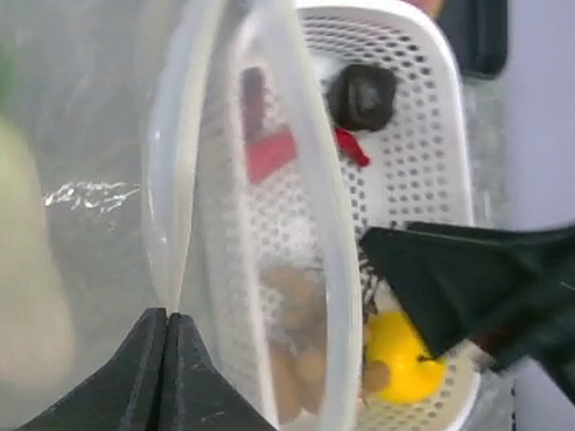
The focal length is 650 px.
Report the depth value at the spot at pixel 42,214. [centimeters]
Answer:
31.1 cm.
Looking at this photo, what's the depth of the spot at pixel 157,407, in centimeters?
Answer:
9.0 cm.
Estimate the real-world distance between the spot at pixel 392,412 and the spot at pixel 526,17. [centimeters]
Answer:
49.7 cm.
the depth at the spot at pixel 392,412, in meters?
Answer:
0.552 m.
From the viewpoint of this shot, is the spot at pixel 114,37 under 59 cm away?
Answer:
Yes.
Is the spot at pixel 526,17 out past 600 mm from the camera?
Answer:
Yes.
